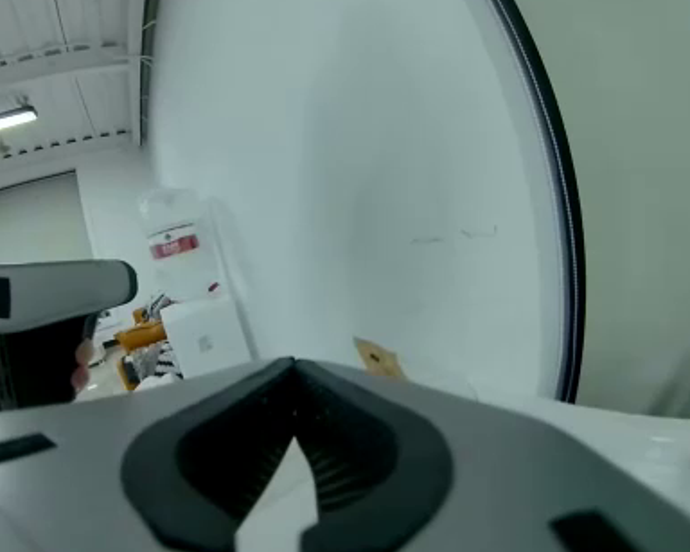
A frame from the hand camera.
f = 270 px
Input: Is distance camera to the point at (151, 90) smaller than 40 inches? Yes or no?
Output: No
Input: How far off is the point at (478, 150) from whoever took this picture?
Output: ~9.4 inches
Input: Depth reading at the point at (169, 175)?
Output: ~69.7 inches
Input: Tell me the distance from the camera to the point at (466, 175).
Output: ~10.2 inches
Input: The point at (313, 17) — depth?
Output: ~12.1 inches
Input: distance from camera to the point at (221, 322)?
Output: ~38.5 inches
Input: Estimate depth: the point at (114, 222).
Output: ~113.2 inches
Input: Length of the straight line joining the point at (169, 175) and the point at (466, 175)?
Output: ~87.9 inches
